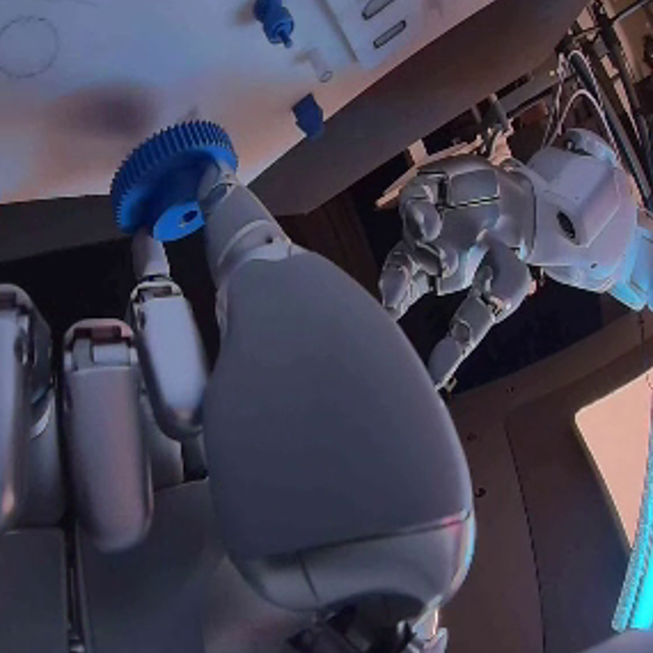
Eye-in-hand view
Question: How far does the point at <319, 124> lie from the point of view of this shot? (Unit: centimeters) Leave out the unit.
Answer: 21.0

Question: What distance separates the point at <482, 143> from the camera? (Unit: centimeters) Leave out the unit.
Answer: 137.6

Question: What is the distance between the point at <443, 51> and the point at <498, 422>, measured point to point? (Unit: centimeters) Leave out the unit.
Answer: 272.8

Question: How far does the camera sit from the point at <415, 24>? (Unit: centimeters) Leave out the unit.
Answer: 16.8

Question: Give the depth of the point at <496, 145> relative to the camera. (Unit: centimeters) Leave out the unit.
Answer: 130.6

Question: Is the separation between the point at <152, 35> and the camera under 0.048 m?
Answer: no

